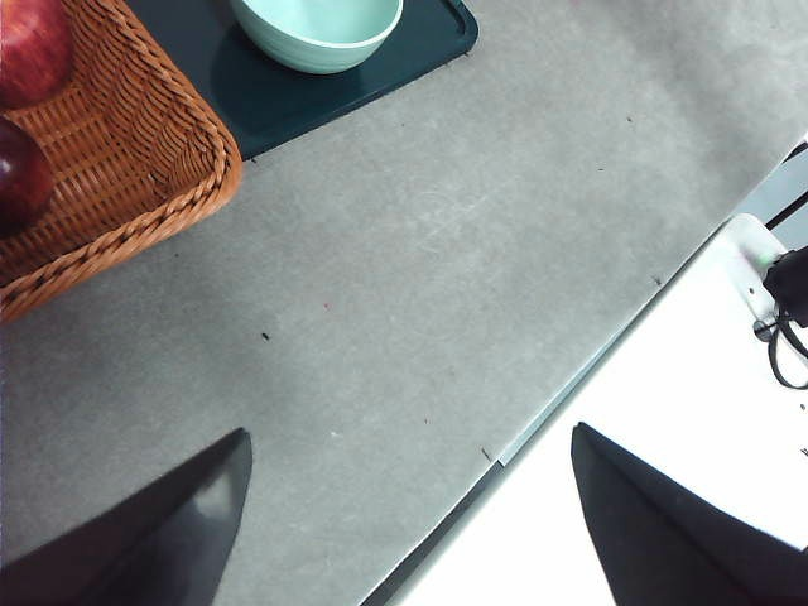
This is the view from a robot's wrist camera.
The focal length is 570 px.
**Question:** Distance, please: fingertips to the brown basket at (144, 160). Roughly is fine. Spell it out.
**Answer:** two hundred ninety-eight millimetres

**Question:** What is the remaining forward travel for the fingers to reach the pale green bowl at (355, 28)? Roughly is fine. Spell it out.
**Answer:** three hundred sixty-nine millimetres

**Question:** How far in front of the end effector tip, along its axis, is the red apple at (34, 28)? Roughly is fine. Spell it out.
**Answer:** two hundred twelve millimetres

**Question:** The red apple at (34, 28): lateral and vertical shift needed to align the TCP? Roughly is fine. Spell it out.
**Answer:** left one hundred ninety-one millimetres and up one hundred millimetres

